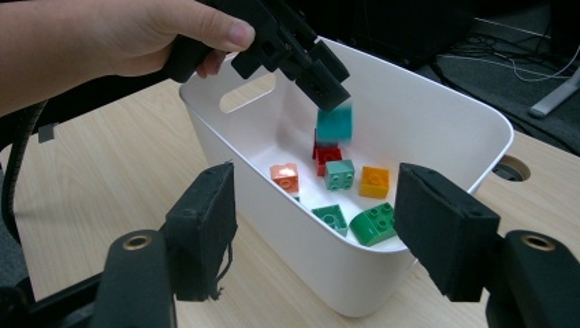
From the look of it, the teal brick @ (335, 125) is 10 inches from the camera.
Relative to the camera, the spot at (495, 86) sits at a depth of 64 inches.
From the teal brick @ (335, 125) to the spot at (498, 118) it is 5 inches.
The depth of the spot at (63, 286) is 12 inches.
The estimated depth of the spot at (543, 64) from the camera is 69 inches.
Out of the spot at (489, 41) and the spot at (168, 88), closest to the camera is the spot at (168, 88).
